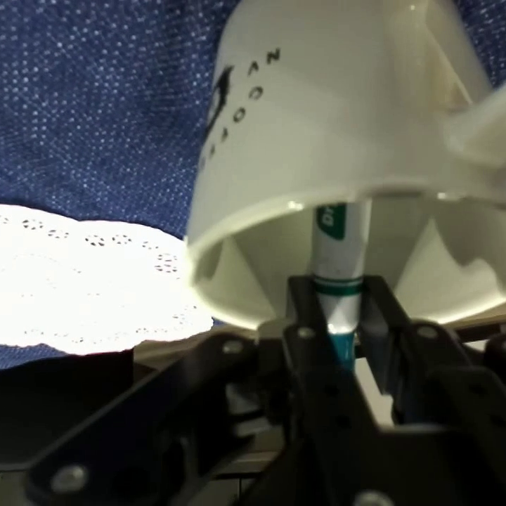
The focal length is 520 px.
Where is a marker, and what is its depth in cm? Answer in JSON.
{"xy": [340, 254], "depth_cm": 15.2}
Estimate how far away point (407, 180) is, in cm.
10.4
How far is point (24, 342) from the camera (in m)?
0.443
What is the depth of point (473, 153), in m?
0.110
